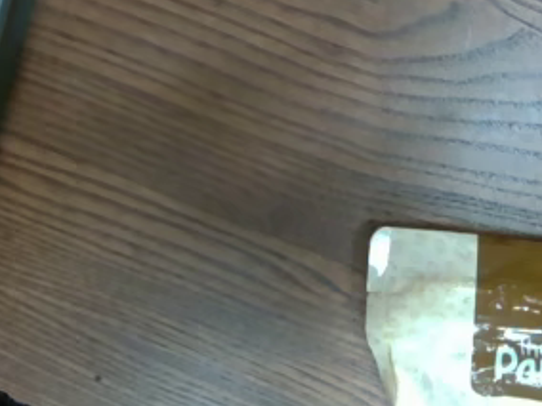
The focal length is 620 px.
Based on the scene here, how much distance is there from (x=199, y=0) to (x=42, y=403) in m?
0.204

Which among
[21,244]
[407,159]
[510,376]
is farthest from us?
[21,244]

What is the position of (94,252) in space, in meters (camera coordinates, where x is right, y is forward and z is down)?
(-0.080, 0.292, 0.023)

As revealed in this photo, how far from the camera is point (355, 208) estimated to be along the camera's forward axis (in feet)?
0.888

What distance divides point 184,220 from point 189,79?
0.205 feet

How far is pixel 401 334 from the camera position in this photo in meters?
0.252

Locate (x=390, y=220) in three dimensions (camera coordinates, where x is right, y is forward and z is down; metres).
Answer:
(0.053, 0.269, 0.008)

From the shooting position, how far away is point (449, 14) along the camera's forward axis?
0.252 meters

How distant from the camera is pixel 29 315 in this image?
30.2 cm

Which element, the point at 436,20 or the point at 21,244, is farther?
the point at 21,244

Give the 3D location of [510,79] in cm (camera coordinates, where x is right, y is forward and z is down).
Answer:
(10.1, 25.2, -5.2)

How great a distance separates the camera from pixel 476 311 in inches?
9.47

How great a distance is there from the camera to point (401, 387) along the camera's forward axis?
0.835ft

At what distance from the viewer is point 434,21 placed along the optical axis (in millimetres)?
253

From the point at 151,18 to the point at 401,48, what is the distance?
4.23 inches

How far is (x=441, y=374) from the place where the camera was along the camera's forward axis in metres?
0.248

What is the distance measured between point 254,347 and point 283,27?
14.4cm

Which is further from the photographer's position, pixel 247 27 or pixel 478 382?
pixel 247 27

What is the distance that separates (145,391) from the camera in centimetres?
30.0

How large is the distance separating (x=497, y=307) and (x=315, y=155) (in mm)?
99

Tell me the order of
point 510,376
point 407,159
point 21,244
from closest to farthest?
point 510,376 < point 407,159 < point 21,244

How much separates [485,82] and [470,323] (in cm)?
10.0
